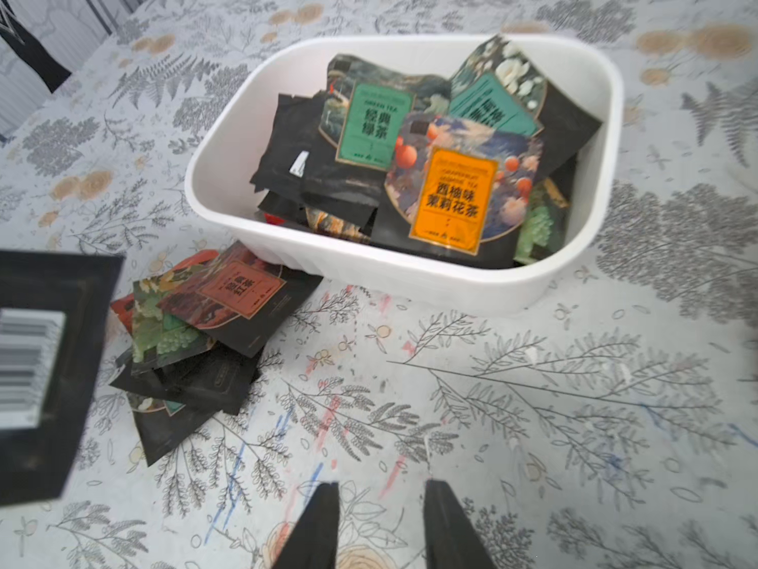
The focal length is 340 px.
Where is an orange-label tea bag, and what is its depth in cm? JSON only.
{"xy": [455, 193], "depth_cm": 18.7}
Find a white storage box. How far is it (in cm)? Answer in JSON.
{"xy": [479, 282], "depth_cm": 14.8}
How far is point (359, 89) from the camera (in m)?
0.21
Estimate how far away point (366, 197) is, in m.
0.20
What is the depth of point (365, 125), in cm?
20.8
